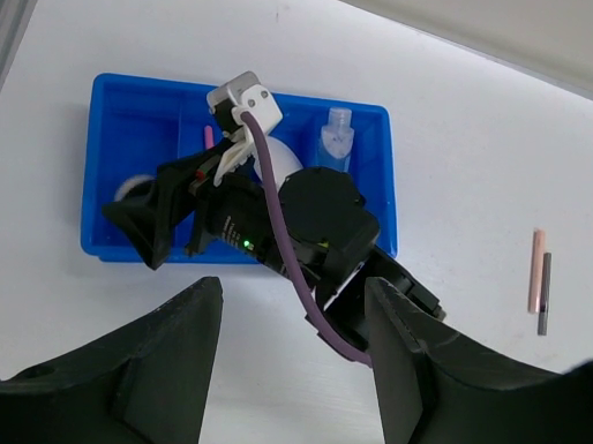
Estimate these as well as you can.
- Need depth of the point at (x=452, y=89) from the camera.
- About 28.2in.
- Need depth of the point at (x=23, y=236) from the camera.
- About 20.3in.
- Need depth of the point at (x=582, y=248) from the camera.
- About 28.1in.
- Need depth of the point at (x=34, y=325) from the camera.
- About 19.5in.
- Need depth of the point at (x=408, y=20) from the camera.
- About 28.3in.
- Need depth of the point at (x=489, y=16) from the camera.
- About 27.0in.
